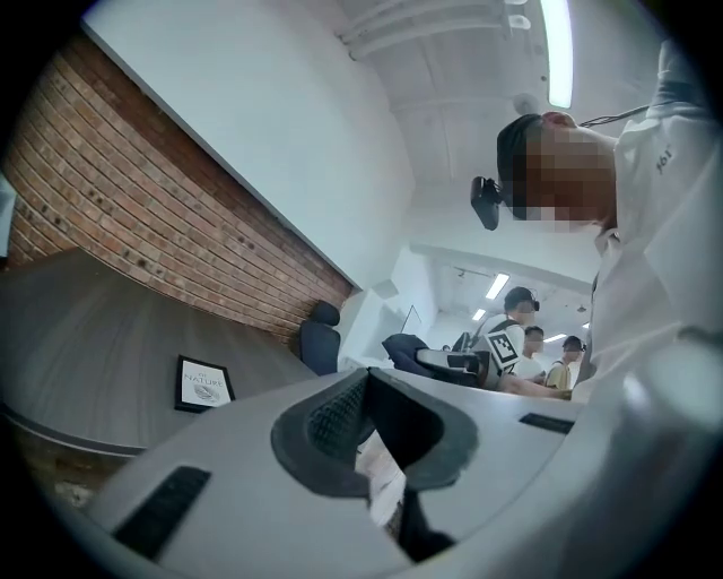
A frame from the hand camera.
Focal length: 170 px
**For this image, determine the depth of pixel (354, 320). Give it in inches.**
64 inches

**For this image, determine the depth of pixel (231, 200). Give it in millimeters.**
692 millimeters

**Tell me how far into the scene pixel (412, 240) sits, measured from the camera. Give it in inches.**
70 inches

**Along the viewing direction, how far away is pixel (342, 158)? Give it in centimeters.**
102 centimeters

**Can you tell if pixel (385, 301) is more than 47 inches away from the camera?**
yes

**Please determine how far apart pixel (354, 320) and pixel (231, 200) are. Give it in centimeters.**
135 centimeters

